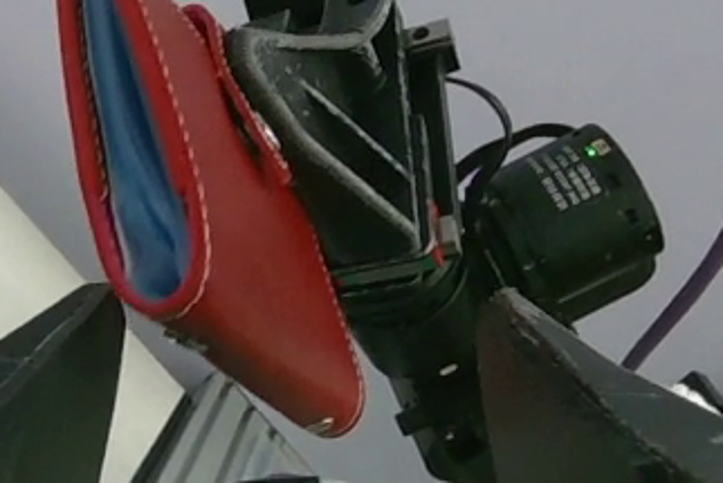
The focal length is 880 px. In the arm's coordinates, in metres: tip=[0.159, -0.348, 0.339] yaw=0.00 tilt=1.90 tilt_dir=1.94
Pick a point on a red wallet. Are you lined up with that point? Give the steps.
Red wallet: pixel (203, 230)
Where the gripper would land if lowered straight down: (279, 321)
Gap right in the image ≈ -0.025 m
Gap up in the image ≈ -0.022 m (measured parallel to the ground, though from here the point appears above the landing spot)
Image right, in the arm's axes = (cos(yaw), sin(yaw)) = (cos(0.00), sin(0.00)) = (1.000, 0.000)
Image up, in the arm's axes = (-sin(yaw), cos(yaw)) = (0.000, 1.000)
Move = gap right × image right + gap up × image up = -0.025 × (1.000, 0.000) + (-0.022) × (0.000, 1.000) = (-0.025, -0.022) m
Goal = tip + move = (0.159, -0.348) + (-0.025, -0.022) = (0.134, -0.370) m
Length of the move = √((-0.025)² + (-0.022)²) = 0.033 m
Lined up (within 0.02 m)? 0.033 ≥ 0.02, so no
